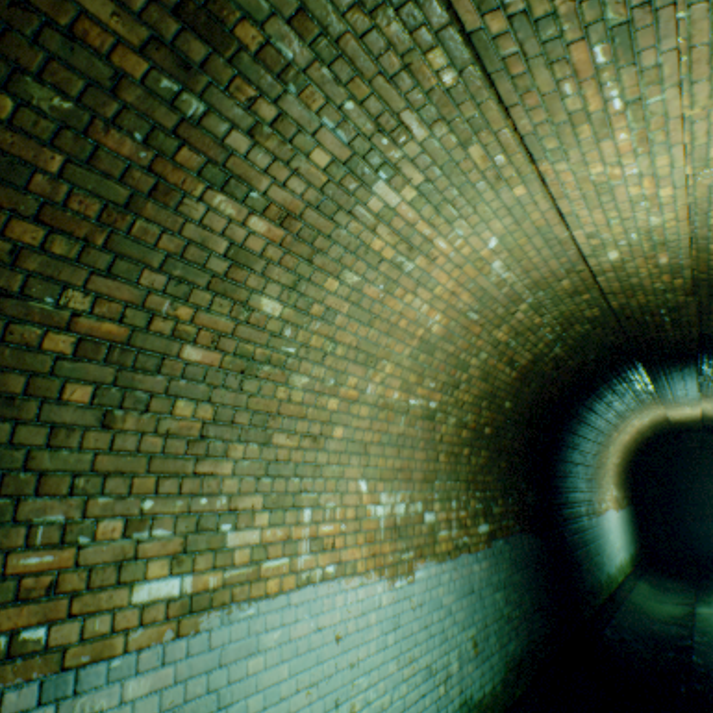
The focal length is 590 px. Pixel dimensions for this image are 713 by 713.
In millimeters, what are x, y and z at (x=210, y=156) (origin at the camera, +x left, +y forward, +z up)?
(650, 2512, 893)

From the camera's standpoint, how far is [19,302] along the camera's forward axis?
2197 mm

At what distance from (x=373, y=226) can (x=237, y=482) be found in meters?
1.70

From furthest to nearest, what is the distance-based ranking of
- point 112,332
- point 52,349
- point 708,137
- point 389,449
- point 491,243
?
point 389,449 > point 491,243 > point 708,137 > point 112,332 > point 52,349

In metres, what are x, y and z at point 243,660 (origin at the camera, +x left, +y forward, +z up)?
(0.61, 3.42, -1.60)

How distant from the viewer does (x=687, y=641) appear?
1229 cm

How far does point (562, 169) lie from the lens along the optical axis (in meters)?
3.65

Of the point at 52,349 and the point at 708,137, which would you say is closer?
the point at 52,349

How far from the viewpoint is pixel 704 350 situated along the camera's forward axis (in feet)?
31.4

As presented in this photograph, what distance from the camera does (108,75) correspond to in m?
2.00

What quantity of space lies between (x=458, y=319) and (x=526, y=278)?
78 cm

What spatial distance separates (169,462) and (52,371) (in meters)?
0.82

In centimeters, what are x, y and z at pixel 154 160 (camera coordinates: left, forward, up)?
(84, 235, 82)

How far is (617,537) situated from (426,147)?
1654cm

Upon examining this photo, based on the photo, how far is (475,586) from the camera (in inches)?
266

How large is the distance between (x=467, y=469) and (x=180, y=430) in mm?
4489

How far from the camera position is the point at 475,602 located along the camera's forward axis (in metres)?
6.67

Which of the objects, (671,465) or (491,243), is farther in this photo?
(671,465)

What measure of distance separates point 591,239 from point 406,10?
117 inches

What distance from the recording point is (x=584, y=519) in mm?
13164

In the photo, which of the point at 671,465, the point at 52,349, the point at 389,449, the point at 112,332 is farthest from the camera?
the point at 671,465

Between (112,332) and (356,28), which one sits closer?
(356,28)

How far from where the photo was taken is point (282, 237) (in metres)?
3.15
